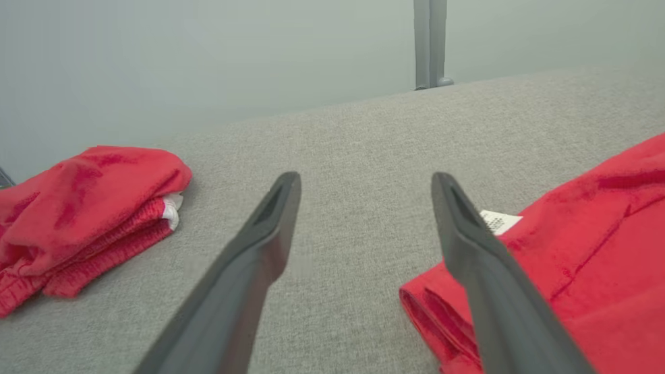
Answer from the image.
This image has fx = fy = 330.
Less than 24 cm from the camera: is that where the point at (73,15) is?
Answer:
nope
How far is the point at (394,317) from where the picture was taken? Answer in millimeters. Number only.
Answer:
177
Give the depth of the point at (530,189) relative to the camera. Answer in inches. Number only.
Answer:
8.7
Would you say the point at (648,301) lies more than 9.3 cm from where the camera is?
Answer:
yep
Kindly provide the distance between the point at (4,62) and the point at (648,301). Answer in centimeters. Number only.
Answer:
85.5
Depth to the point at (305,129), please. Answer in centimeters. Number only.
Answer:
34.4
